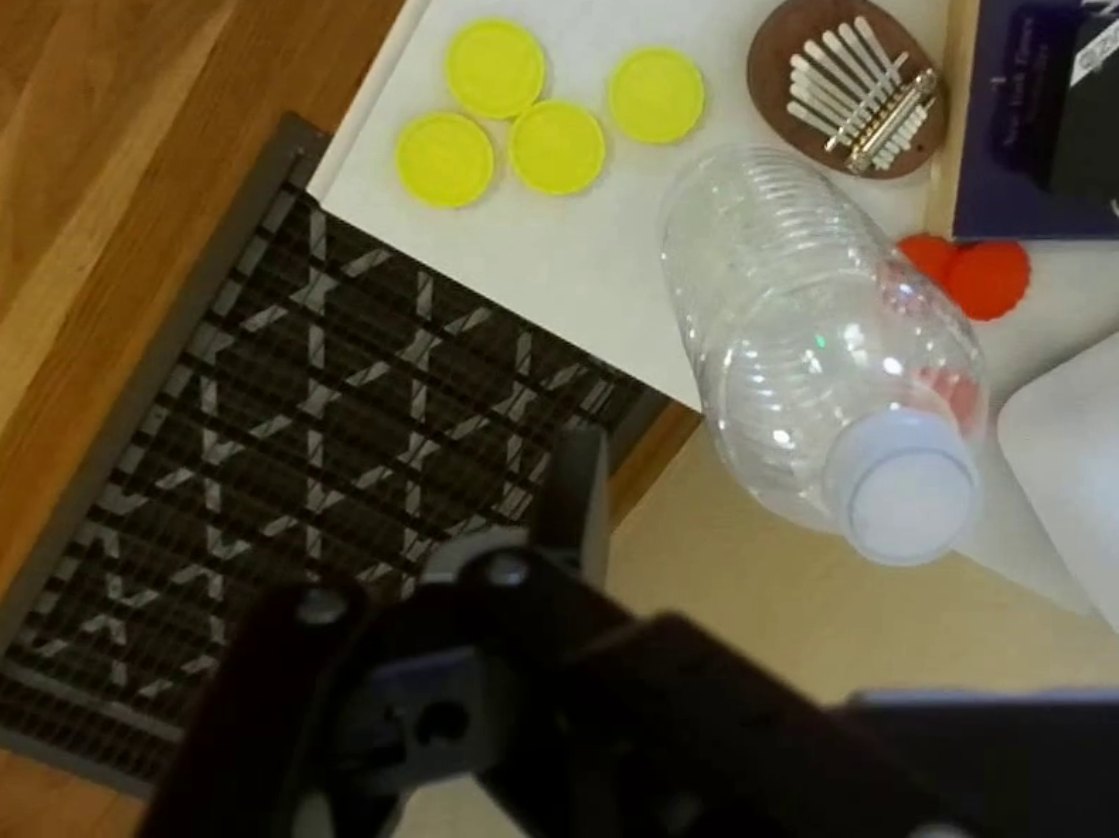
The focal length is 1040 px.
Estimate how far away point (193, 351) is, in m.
1.065
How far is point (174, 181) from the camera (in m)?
0.974
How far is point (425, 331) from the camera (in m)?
1.088
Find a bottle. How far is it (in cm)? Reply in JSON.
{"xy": [837, 361], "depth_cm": 20.3}
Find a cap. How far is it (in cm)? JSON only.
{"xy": [900, 474], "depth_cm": 18.1}
